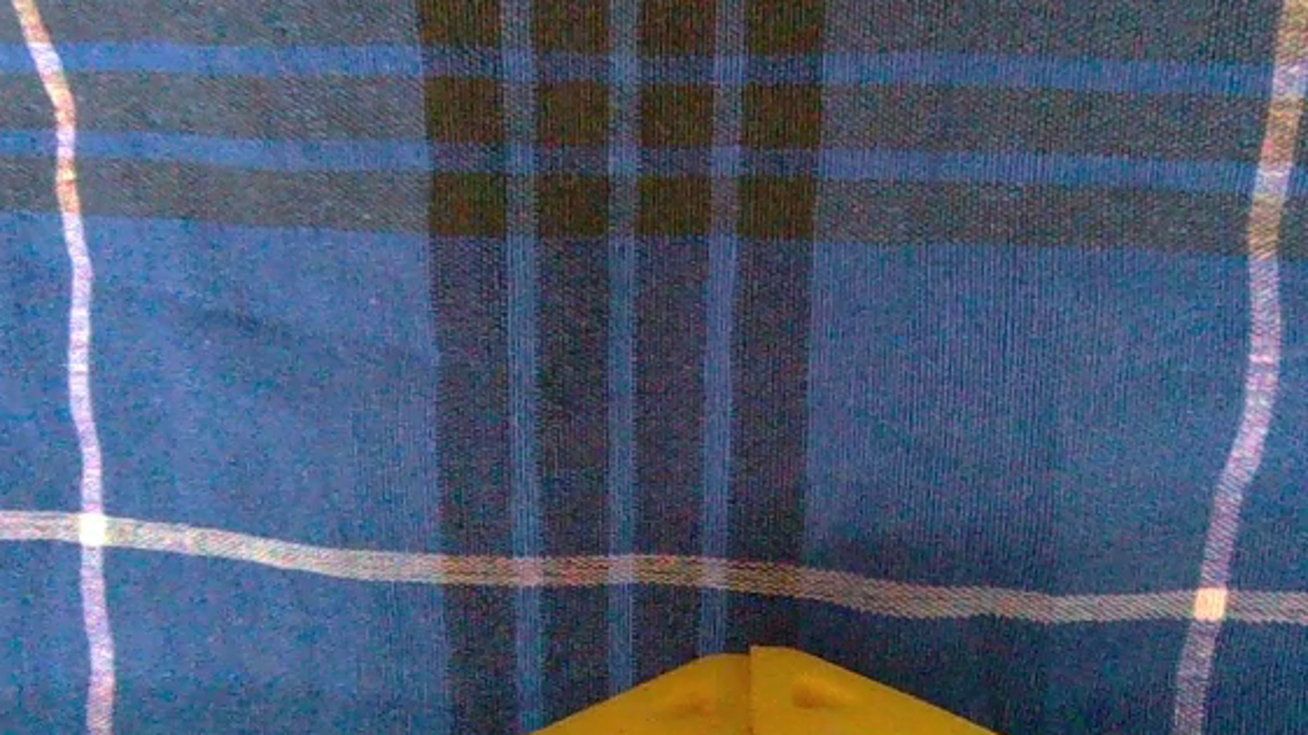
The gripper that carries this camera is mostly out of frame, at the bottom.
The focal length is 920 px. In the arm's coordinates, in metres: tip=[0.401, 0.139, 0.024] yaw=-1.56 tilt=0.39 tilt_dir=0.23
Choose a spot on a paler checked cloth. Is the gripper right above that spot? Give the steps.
Paler checked cloth: at (581, 243)
Spot straight below the gripper: (755, 670)
Gap right in the picture ≈ -0.016 m
Gap up in the picture ≈ 0.047 m
Picture right, in the arm's axes = (cos(yaw), sin(yaw)) = (cos(-1.56), sin(-1.56)) = (0.011, -1.000)
Picture up, in the arm's axes = (-sin(yaw), cos(yaw)) = (1.000, 0.011)
Move = gap right × picture right + gap up × picture up = -0.016 × (0.011, -1.000) + 0.047 × (1.000, 0.011) = (0.047, 0.017) m
Goal = tip + move = (0.401, 0.139) + (0.047, 0.017) = (0.448, 0.156) m
Length of the move = √(0.047² + 0.017²) = 0.050 m
Lined up (within 0.02 m)? 0.050 ≥ 0.02, so no
